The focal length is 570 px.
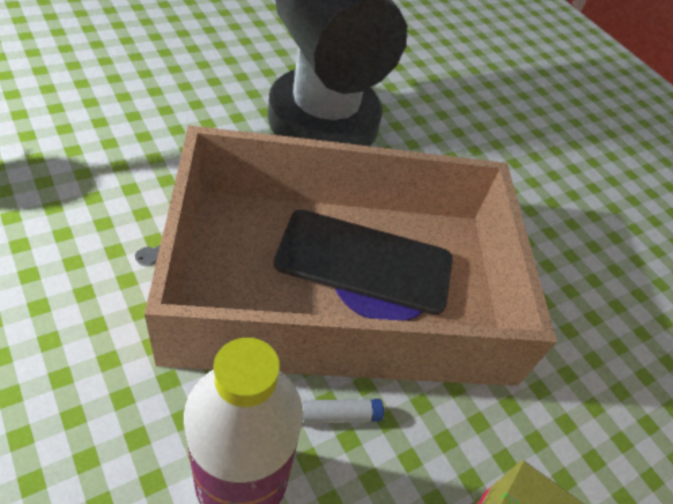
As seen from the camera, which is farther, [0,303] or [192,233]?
[192,233]

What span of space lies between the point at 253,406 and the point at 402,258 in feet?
0.96

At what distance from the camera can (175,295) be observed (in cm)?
45.5

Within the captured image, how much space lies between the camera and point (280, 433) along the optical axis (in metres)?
0.29

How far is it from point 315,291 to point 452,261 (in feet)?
0.44

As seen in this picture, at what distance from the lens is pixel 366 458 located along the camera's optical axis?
1.385 ft

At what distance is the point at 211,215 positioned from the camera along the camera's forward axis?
1.799 ft

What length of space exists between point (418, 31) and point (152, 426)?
2.154 ft

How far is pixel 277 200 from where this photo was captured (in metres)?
0.57

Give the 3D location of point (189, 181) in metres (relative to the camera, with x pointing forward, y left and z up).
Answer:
(0.489, 0.123, 0.059)

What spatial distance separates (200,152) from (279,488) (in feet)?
1.02

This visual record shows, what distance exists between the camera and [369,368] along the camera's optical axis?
1.484 ft

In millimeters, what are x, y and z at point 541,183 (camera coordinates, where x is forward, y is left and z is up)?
(657, -238, 80)

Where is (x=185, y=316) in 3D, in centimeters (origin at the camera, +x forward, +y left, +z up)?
(39.2, 10.3, -4.4)

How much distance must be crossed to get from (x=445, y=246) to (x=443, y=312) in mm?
81

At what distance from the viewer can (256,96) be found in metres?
0.68

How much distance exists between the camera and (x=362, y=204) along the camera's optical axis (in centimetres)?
58.1

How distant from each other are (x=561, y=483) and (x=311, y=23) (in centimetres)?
44.2

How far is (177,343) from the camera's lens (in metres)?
0.42
